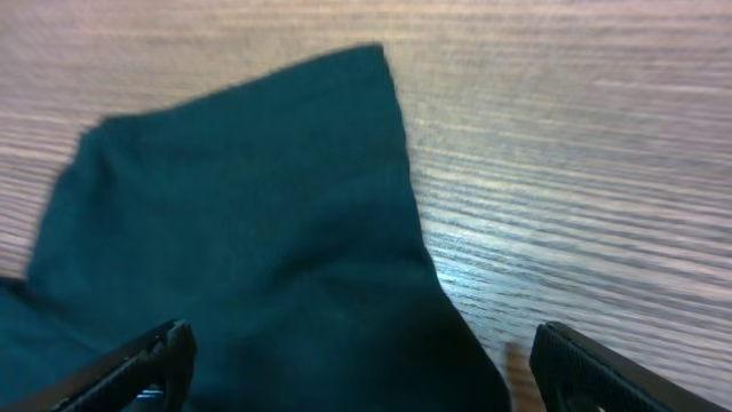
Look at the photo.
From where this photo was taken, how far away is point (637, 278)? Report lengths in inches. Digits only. 4.7
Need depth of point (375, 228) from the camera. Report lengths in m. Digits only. 0.141
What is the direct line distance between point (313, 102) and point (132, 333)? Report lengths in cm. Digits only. 12.0
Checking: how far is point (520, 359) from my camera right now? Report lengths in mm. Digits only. 117
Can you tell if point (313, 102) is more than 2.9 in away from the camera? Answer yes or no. Yes.
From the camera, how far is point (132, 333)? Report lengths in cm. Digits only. 14.0
